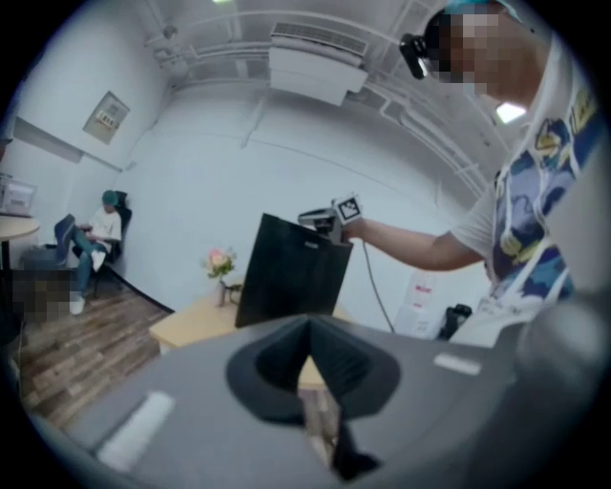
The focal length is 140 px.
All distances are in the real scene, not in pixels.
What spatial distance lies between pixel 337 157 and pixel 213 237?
1.533 meters

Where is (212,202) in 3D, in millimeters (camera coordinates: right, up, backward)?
(-950, 418, -1259)

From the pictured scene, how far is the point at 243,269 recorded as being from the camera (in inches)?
50.10

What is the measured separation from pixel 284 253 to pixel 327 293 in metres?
0.256

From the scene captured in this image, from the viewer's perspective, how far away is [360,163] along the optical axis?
1439 mm

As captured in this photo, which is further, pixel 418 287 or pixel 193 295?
pixel 418 287

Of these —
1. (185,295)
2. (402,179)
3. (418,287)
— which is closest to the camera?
(185,295)

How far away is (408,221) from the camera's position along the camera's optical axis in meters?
1.500

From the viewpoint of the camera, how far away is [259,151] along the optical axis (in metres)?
1.319

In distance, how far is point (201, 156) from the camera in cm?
124.1

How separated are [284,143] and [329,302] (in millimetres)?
1572

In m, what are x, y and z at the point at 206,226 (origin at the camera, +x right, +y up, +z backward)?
(-0.995, 0.176, -1.250)

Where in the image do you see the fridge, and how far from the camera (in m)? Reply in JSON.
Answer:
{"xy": [286, 277], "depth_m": 0.531}

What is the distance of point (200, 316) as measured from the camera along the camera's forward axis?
1.587 ft

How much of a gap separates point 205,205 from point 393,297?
2247 millimetres

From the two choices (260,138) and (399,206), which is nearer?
(260,138)

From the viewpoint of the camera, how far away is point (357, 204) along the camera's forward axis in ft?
1.226

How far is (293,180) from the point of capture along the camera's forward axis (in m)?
1.352
